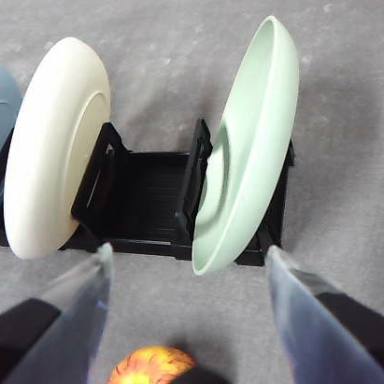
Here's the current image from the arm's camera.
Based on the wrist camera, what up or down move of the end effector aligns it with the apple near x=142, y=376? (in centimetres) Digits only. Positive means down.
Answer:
16.1
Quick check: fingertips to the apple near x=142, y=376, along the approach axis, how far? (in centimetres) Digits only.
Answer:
10.7
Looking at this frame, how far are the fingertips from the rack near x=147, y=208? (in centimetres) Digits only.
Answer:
31.3
